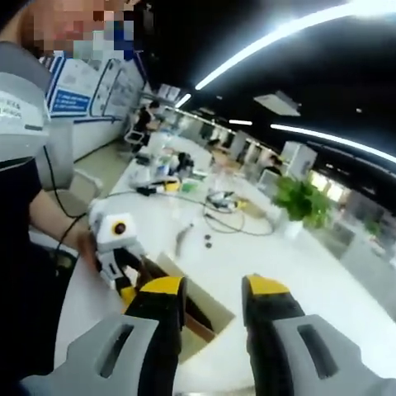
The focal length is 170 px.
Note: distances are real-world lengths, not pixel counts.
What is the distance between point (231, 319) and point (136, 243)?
0.705 feet

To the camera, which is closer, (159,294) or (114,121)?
(159,294)

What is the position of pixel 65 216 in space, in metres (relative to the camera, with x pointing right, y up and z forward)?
(-0.302, -0.041, 0.312)

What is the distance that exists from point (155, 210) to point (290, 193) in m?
0.618

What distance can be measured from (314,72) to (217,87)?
322.1cm

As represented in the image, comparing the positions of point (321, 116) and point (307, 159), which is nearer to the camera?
point (321, 116)

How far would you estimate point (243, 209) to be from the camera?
97.0 cm

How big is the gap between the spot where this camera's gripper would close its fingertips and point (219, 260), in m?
0.390

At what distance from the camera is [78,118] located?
85.62 inches

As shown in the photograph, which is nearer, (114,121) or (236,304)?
(236,304)

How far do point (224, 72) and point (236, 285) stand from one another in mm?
4425

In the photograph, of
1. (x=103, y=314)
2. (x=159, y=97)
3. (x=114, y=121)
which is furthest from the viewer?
(x=159, y=97)

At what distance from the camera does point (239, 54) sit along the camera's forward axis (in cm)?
203.5

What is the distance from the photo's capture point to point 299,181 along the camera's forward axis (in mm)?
779

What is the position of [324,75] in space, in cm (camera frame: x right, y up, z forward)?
(193.2, 195.1, 167.6)

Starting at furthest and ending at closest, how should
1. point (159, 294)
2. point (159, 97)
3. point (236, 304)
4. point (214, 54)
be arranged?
point (159, 97), point (214, 54), point (236, 304), point (159, 294)

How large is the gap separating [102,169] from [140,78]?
3.593 metres

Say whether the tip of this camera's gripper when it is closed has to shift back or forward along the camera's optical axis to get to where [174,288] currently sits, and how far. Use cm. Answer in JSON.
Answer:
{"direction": "back", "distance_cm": 3.5}

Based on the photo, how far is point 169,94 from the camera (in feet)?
17.094

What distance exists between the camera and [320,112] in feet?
9.259

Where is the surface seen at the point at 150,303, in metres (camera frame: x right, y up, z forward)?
(-0.025, -0.054, 0.075)

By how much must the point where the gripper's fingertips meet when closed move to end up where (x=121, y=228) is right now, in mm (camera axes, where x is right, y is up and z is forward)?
(-148, 7, 138)

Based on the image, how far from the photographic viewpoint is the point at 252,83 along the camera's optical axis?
3302 mm

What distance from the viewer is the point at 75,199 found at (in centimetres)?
103.4

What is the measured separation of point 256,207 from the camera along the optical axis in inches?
43.02

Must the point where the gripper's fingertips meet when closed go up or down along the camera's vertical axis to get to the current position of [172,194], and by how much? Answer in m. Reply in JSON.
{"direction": "up", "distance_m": 0.073}

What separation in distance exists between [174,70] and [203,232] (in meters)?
5.370
